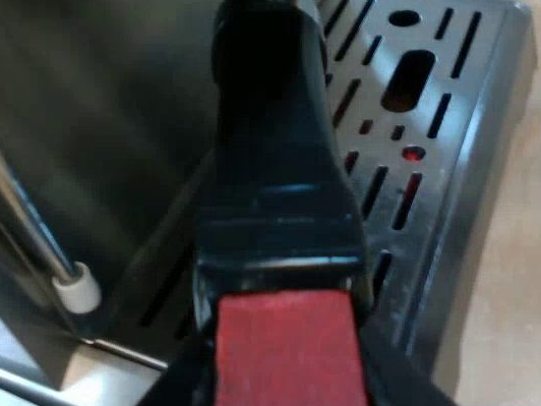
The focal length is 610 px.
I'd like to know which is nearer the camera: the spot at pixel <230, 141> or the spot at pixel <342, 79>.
From the camera's viewpoint, the closer of the spot at pixel <230, 141> and the spot at pixel <342, 79> is the spot at pixel <230, 141>.
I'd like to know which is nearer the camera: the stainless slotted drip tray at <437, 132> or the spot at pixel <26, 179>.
From the camera's viewpoint, the closer of the stainless slotted drip tray at <437, 132> and the spot at pixel <26, 179> is the spot at pixel <26, 179>.
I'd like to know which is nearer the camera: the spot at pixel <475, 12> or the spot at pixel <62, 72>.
From the camera's viewpoint, the closer of the spot at pixel <475, 12> and the spot at pixel <62, 72> is the spot at pixel <62, 72>.
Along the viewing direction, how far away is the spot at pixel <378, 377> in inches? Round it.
Relative to the camera, the spot at pixel <378, 377> sits at a depth of 4 inches.
